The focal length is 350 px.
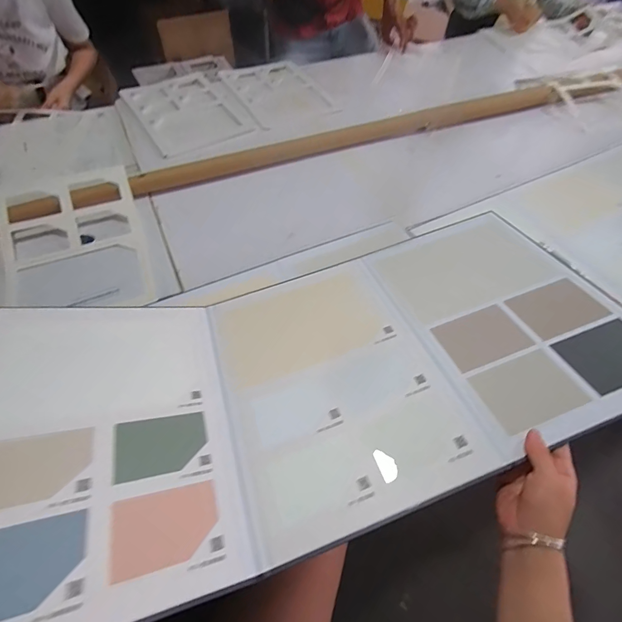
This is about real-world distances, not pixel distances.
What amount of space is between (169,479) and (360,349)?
0.931 ft

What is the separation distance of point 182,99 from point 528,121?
3.388 ft

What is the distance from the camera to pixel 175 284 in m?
0.684

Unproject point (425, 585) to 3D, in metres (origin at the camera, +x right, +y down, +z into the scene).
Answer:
(0.328, 0.789, 0.996)

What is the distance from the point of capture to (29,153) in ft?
2.977

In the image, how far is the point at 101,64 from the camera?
1.837 meters

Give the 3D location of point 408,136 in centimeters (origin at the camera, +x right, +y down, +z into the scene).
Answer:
(27.1, -48.6, 96.6)

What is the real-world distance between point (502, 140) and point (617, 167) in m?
0.292

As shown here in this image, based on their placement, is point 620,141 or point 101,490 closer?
point 101,490

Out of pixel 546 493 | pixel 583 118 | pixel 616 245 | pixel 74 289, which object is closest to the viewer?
pixel 546 493

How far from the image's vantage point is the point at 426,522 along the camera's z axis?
3.437ft

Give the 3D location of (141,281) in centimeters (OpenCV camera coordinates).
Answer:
(-33.3, -5.7, 67.9)

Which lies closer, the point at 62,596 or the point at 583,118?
the point at 62,596

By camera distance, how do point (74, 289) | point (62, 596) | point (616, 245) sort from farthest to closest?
point (616, 245) > point (74, 289) > point (62, 596)

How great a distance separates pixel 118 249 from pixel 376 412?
23.76 inches

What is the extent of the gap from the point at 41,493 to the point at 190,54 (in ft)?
8.986

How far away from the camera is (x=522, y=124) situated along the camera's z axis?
1009 mm

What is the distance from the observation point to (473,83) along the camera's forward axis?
1331 mm

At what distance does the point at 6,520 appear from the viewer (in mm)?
314

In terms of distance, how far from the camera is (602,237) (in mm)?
762

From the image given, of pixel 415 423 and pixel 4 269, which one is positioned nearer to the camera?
pixel 415 423

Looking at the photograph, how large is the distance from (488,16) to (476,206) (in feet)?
4.112

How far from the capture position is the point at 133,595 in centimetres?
30.8
